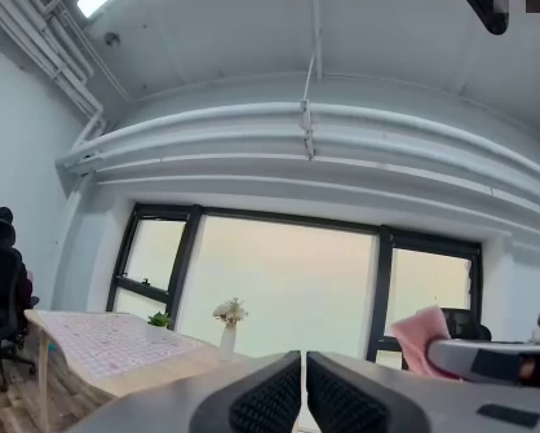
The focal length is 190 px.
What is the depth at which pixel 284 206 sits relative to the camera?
1.514 meters

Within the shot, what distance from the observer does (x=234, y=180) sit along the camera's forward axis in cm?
158.2

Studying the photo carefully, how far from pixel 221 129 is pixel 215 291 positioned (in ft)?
4.103

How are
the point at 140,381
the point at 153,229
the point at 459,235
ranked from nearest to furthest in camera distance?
the point at 140,381 → the point at 459,235 → the point at 153,229

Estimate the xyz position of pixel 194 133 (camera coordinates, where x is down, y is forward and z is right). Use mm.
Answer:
(-585, 1356, -531)

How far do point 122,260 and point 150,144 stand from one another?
135.1 centimetres

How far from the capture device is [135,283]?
6.020ft

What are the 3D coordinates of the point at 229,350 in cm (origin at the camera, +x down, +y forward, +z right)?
(66.4, 84.5, -22.9)

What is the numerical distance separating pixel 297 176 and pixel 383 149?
615 mm

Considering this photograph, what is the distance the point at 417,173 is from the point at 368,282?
858 millimetres

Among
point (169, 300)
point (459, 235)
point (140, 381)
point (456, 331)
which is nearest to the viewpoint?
point (140, 381)

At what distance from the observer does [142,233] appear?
2.125 meters

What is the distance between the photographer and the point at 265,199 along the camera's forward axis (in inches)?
58.74

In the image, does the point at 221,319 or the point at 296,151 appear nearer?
the point at 221,319

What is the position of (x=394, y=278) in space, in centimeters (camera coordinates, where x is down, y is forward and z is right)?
(44.8, 124.6, 94.5)

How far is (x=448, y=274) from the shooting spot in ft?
3.705

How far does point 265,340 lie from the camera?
1313mm

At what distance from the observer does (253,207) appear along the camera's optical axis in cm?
167.8

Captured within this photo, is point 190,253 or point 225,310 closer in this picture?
point 225,310

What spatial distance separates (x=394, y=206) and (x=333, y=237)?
0.534 m

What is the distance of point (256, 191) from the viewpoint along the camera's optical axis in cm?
147.9

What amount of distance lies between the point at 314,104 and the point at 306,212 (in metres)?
0.806

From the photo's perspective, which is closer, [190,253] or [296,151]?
[296,151]
